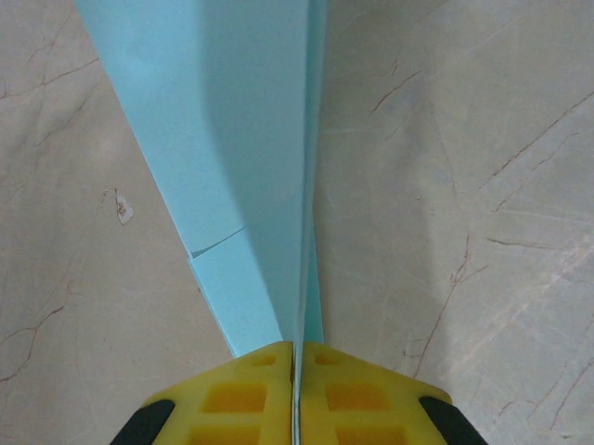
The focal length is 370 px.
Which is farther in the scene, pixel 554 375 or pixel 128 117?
pixel 128 117

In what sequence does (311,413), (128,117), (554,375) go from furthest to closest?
(128,117), (554,375), (311,413)

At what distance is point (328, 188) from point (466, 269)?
46mm

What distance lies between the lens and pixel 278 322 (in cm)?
10.6

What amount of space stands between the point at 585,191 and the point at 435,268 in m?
0.05

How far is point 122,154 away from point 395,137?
0.09 metres

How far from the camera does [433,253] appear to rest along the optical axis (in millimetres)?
104

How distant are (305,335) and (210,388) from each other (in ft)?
0.14

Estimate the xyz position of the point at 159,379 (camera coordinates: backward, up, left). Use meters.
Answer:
(-0.111, -0.048, 0.041)

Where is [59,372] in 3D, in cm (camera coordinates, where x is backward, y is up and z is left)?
(-11.6, -4.8, 7.4)

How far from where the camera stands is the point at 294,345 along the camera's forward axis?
8.7 centimetres

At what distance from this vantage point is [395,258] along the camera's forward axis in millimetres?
105

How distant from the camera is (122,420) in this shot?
0.368ft

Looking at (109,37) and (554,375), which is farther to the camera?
(109,37)

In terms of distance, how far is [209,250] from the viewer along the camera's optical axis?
111 millimetres

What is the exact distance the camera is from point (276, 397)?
0.06 m

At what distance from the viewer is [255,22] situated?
4.43 inches

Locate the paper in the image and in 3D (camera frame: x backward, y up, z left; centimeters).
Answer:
[241,139], at (-11.0, 2.5, 1.5)
